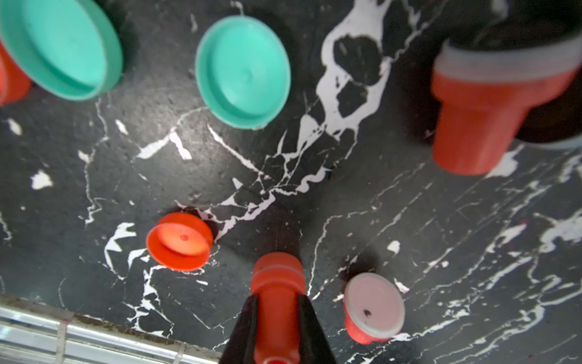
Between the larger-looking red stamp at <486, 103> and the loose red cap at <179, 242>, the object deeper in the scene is the loose red cap.
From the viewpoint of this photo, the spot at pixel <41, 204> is seven centimetres away.
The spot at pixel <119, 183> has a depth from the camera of seven centimetres.
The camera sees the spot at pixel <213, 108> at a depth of six centimetres.
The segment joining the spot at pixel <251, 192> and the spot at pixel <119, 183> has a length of five centimetres.
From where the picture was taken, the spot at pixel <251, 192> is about eight centimetres away.
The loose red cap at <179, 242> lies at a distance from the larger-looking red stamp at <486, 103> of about eleven centimetres.
